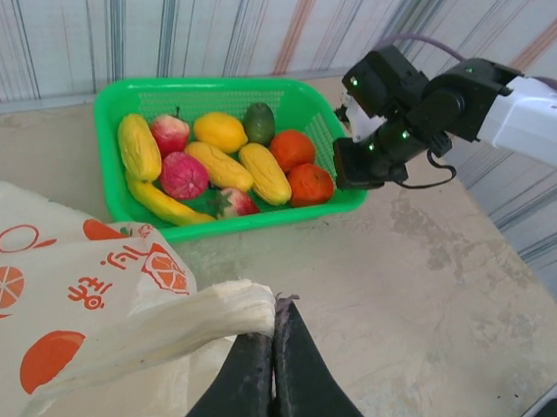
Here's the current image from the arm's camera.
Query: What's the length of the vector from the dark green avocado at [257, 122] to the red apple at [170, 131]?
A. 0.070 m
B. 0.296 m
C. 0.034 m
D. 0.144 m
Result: D
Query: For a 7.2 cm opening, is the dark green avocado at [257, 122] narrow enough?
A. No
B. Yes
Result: B
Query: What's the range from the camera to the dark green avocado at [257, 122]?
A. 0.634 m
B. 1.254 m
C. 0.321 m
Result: A
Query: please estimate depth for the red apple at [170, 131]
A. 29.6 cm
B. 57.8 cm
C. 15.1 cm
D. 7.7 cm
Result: B
